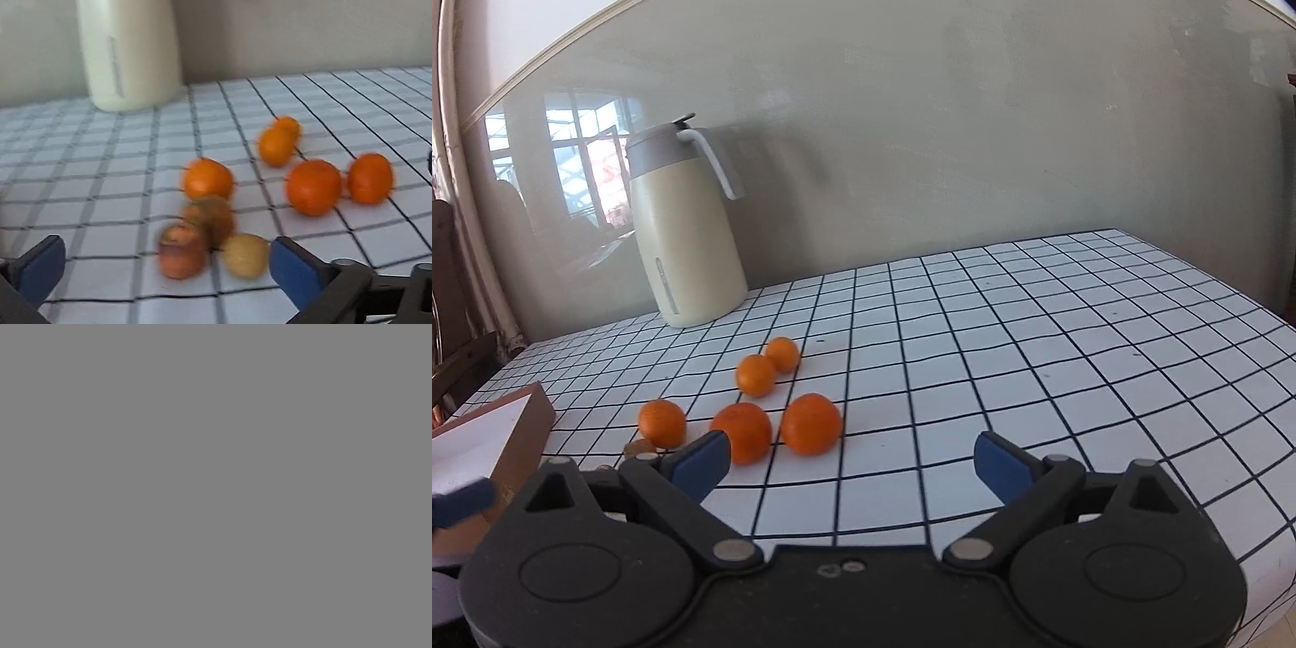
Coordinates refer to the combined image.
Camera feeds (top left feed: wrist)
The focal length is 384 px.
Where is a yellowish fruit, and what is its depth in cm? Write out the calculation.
Position in the image: (244, 255)
Edges: (241, 279), (246, 233)
Size in the image = √((246 - 241)² + (279 - 233)²) = 46 px
Actual size ≈ 2.6 cm
Depth = focal length · actual size / size in the image = 384 · 2.6 / 46 = 21.7 cm
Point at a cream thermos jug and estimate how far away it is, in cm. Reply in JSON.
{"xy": [127, 21], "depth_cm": 46.7}
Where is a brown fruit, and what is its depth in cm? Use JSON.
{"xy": [183, 250], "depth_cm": 21.1}
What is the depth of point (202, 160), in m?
0.278
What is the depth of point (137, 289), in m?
0.216
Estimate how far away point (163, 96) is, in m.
0.517
